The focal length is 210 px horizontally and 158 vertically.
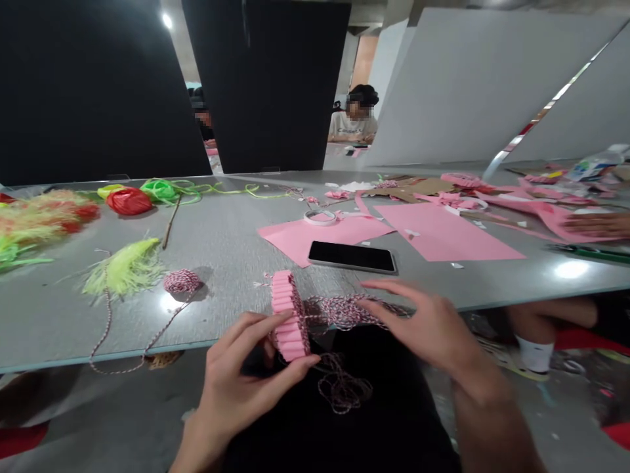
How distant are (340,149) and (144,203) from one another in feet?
4.703

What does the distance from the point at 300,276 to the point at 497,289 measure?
352 millimetres

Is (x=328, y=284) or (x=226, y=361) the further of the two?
(x=328, y=284)

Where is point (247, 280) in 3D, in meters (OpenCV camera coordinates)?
(-0.126, 0.108, 0.368)

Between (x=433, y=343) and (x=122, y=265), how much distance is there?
1.649 feet

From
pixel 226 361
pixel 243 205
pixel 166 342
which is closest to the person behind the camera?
pixel 226 361

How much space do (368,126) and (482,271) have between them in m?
2.151

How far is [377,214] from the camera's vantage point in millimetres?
654

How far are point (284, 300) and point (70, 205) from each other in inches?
29.00

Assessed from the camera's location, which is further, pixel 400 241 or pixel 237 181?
pixel 237 181

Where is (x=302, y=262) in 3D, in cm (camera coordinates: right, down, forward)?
(-2.7, 7.0, 42.1)

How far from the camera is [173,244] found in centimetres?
44.1

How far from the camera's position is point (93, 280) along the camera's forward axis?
1.067 feet

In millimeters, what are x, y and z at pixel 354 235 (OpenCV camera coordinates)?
(92, -4, 532)

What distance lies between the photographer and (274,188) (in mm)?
779

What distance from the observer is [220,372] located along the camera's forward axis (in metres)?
0.169

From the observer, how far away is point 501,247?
22.02 inches

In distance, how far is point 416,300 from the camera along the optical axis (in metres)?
0.251

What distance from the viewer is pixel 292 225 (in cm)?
54.9

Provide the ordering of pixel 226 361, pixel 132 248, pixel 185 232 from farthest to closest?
pixel 185 232, pixel 132 248, pixel 226 361

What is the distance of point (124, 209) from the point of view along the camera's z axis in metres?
0.513

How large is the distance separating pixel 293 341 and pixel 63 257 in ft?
1.919

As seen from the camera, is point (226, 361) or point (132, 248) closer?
point (226, 361)
